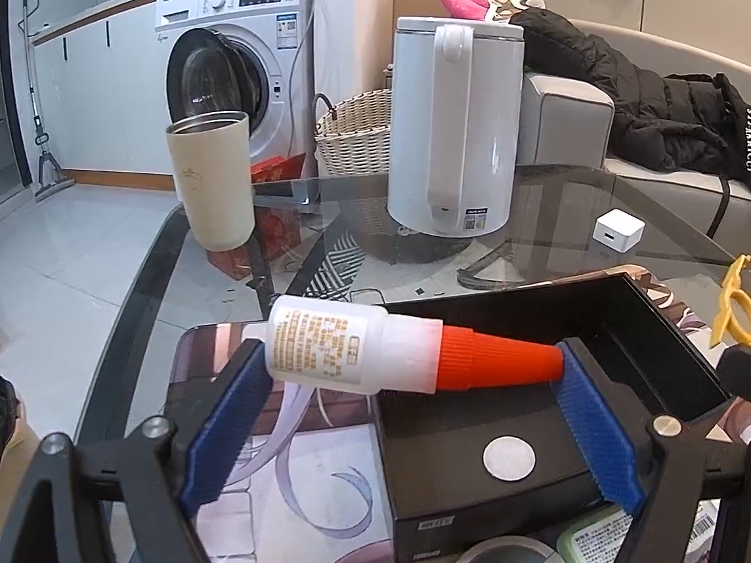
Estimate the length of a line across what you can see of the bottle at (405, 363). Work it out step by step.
Real size ≈ 2.1 cm
Opposite edges: (402, 391), (411, 315)
Size in pixels = √((411 − 402)² + (391 − 315)²) = 77 px
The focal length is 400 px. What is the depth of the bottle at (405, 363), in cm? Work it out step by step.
Distance from the camera = focal length × real size ÷ size in pixels = 400 × 2.1 ÷ 77 = 10.9 cm
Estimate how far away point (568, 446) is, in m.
0.203
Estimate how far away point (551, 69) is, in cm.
104.4
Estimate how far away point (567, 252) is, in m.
0.406
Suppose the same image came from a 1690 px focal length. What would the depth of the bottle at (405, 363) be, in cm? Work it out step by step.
Distance from the camera = focal length × real size ÷ size in pixels = 1690 × 2.1 ÷ 77 = 46.1 cm
